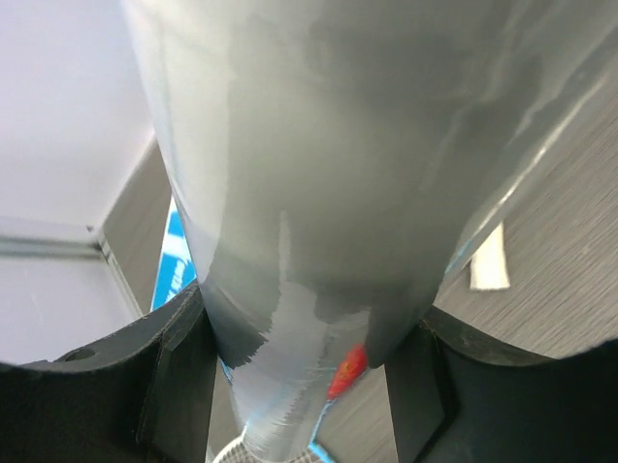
From where this photo was taken, how far away is pixel (97, 123)? [meters] The camera is 0.581 metres from pixel (97, 123).
Camera-to-pixel (564, 335) range? [meters] Looks like 0.298 metres.
What's the camera depth reading for pixel (224, 216)? [meters] 0.068 metres.
Need to know the nearer one: pixel (407, 398) or pixel (554, 272). Should be pixel (407, 398).
How far is pixel (415, 206) from where the picture was taken? [meters] 0.062 metres, roughly.
How far does pixel (203, 278) lie from the point of view of this shot? [meters] Depth: 0.090 metres.
